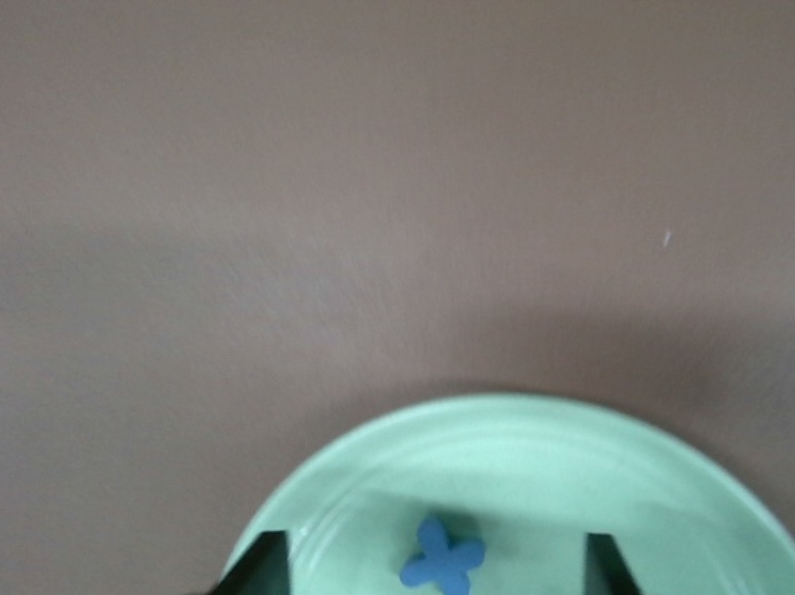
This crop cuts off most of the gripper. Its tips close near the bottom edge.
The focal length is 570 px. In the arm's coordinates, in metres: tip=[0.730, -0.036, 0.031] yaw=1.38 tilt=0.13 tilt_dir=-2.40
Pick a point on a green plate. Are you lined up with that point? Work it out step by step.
Green plate: pixel (522, 473)
Where the gripper would land: (448, 541)
Error right in the image ≈ 0.025 m
Error up in the image ≈ 0.022 m
Image right, in the arm's axes = (cos(yaw), sin(yaw)) = (cos(1.38), sin(1.38)) = (0.190, 0.982)
Image up, in the arm's axes = (-sin(yaw), cos(yaw)) = (-0.982, 0.190)
Move = error right × image right + error up × image up = 0.025 × (0.190, 0.982) + 0.022 × (-0.982, 0.190) = (-0.017, 0.029) m
Target = tip + move = (0.730, -0.036) + (-0.017, 0.029) = (0.713, -0.007) m
Distance to move = √((-0.017)² + 0.029²) = 0.034 m
Lined up (within 0.02 m)? 0.034 ≥ 0.02, so no
